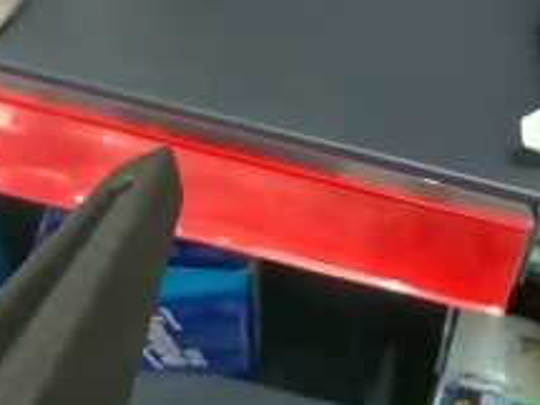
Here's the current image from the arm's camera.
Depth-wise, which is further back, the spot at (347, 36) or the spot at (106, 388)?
the spot at (347, 36)
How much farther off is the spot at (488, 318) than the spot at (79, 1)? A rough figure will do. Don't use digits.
one hundred forty-three millimetres
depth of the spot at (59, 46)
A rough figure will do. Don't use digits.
three hundred twenty-nine millimetres
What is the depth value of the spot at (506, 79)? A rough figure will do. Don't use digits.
three hundred eighteen millimetres
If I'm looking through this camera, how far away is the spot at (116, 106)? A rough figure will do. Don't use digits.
three hundred ten millimetres
